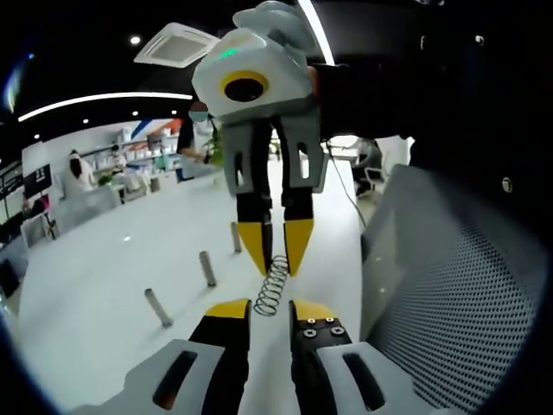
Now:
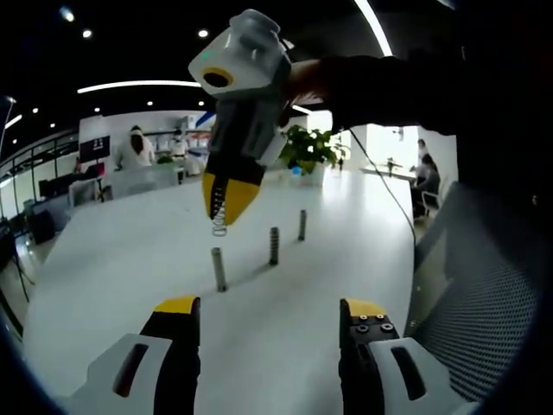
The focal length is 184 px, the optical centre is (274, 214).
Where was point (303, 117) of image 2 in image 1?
hidden
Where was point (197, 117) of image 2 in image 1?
[132, 128]
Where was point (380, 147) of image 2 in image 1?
hidden
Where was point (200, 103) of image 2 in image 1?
[134, 113]
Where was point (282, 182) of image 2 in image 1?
[217, 186]
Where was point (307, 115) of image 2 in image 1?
hidden
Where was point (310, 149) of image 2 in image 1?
hidden
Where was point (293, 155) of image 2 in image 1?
hidden
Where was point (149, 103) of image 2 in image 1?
[85, 121]
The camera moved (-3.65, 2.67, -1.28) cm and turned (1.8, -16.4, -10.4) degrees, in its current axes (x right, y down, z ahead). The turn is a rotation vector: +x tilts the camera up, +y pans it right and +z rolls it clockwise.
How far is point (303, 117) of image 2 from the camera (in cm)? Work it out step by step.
In image 1: hidden, so can't triangulate
Depth by eye ≈ 498.7 cm
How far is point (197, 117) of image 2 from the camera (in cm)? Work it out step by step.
In image 1: (132, 128)
Lens distortion: too large to triangulate
Depth by eye ≈ 433.8 cm
